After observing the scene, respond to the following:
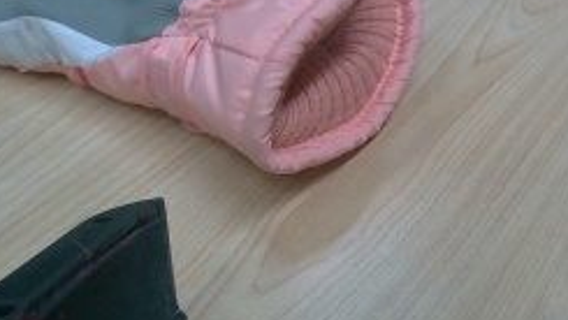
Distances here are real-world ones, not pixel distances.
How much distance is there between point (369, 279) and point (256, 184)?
52mm

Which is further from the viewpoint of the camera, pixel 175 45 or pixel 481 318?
pixel 175 45

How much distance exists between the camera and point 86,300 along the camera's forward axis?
7.0 centimetres

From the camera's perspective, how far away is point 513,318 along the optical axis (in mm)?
116

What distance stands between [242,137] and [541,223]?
3.55 inches

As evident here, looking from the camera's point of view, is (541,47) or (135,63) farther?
(541,47)

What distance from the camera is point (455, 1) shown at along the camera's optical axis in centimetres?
23.4

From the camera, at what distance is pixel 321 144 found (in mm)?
158

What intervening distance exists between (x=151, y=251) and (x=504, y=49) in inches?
6.78

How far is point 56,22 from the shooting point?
20.1cm

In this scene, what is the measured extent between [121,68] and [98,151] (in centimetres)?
3.0

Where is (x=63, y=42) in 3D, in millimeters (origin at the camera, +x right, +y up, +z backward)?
(-78, 41, -199)

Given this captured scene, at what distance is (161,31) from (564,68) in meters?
0.150

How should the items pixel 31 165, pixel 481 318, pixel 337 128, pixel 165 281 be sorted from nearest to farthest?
pixel 165 281, pixel 481 318, pixel 337 128, pixel 31 165

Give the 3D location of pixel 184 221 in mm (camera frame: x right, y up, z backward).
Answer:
(-30, -19, -158)

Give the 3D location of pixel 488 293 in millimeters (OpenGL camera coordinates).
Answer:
(53, -35, -123)

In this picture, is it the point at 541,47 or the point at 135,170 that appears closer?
the point at 135,170

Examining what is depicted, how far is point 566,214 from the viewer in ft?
0.448

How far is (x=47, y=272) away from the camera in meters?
0.068

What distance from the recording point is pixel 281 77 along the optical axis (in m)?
0.141

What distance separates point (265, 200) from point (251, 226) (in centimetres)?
1.0

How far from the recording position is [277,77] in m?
0.140

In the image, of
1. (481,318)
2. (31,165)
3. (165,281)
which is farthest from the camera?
(31,165)
